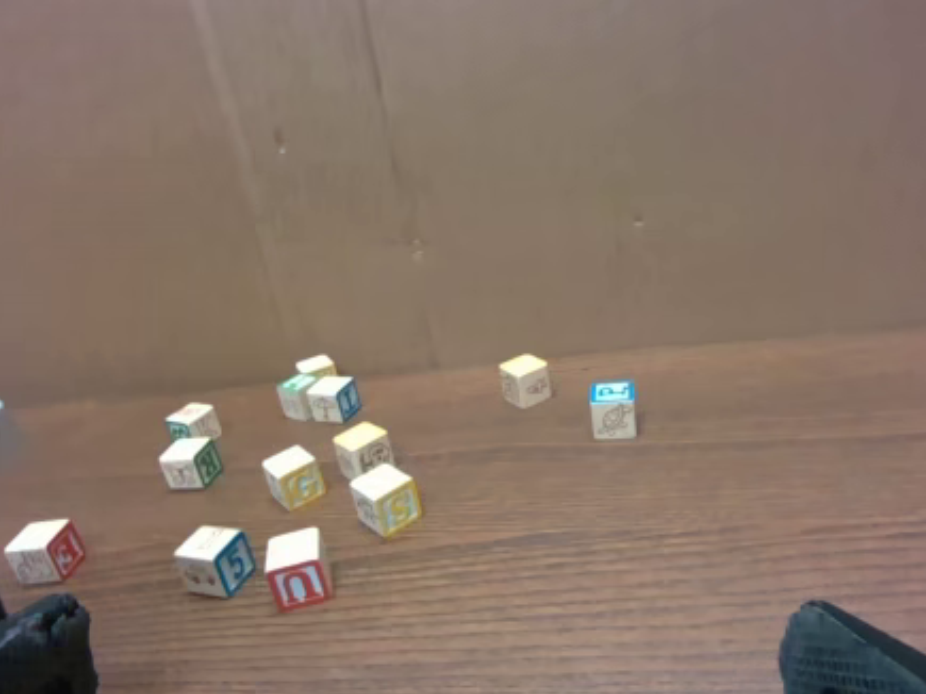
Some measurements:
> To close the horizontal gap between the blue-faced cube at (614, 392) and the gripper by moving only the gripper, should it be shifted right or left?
right
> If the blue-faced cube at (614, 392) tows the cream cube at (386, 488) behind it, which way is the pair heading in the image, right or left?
right
